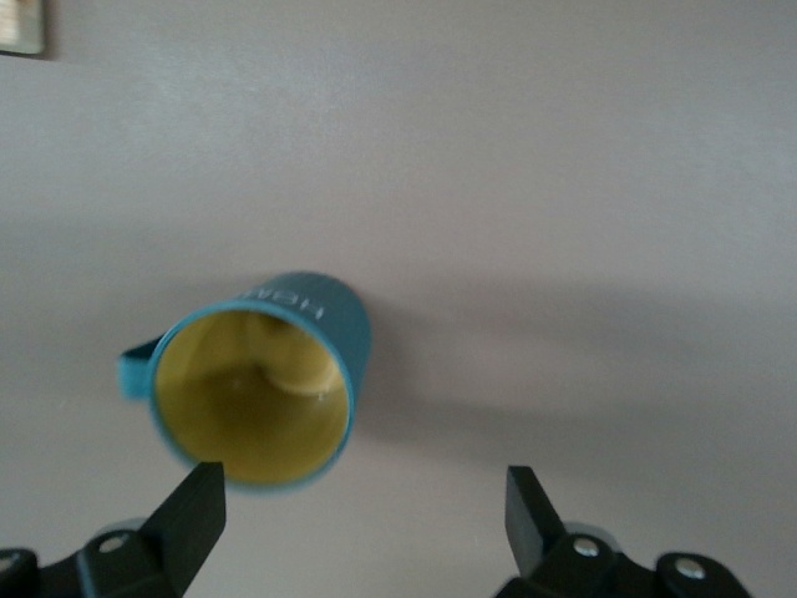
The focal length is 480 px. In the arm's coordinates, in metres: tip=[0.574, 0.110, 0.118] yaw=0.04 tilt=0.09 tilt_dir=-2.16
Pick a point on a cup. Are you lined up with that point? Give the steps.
Cup: pixel (268, 393)
Going straight down, the gripper lands at: (391, 364)
Gap right in the image ~ -0.073 m
Gap up in the image ~ -0.015 m
Image right, in the arm's axes = (cos(yaw), sin(yaw)) = (cos(0.04), sin(0.04)) = (0.999, 0.040)
Image up, in the arm's axes = (-sin(yaw), cos(yaw)) = (-0.040, 0.999)
Move = gap right * image right + gap up * image up = -0.073 * (0.999, 0.040) + (-0.015) * (-0.040, 0.999) = (-0.072, -0.018) m
New position = tip + move = (0.574, 0.110) + (-0.072, -0.018) = (0.502, 0.092) m
Distance to move = sqrt((-0.072)**2 + (-0.018)**2) = 0.074 m
Lined up (within 0.02 m)? 0.074 >= 0.02, so no
